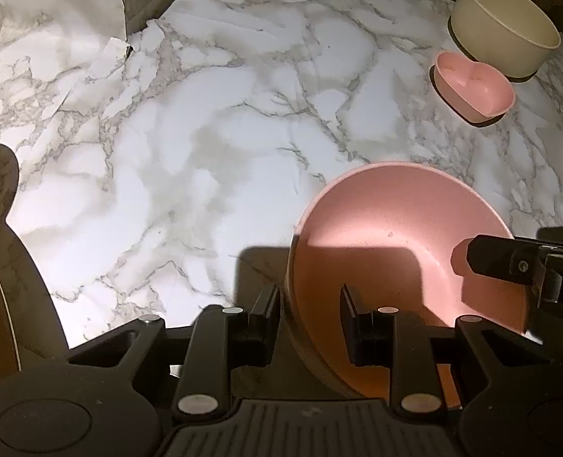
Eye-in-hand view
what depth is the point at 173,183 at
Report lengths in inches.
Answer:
About 8.2 in.
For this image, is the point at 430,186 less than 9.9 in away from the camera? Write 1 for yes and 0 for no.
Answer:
1
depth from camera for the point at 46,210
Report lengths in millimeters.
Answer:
About 192 mm.
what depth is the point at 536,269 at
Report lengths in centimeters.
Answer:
About 12.5 cm.
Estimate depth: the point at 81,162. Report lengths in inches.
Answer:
About 8.1 in.
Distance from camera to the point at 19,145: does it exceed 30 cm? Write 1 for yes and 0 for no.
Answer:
0
